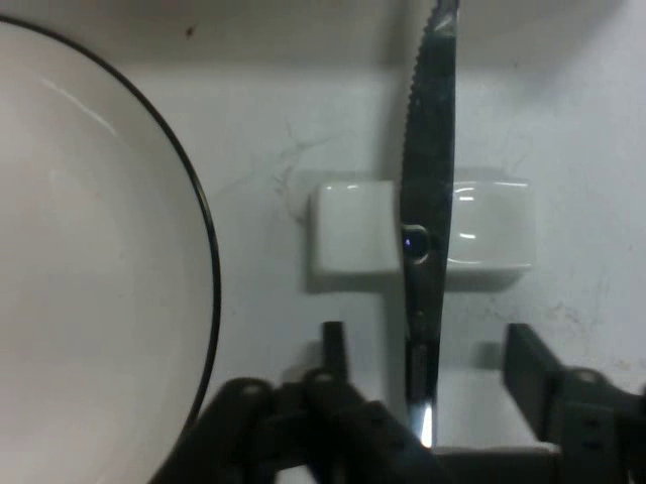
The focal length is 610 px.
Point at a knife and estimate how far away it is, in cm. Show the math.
Location: (429, 140)
Edge pixels: (399, 220), (449, 223)
Span in the image = sqrt((449 - 399)^2 + (223 - 220)^2) = 50 px
Physical span: about 1.5 cm
Depth = focal length * physical span / span in the image = 610 * 1.5 / 50 = 18.3 cm
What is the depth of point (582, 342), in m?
0.203
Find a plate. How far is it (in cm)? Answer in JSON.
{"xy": [111, 269], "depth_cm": 20.1}
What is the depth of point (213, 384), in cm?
19.8
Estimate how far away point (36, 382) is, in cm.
19.7
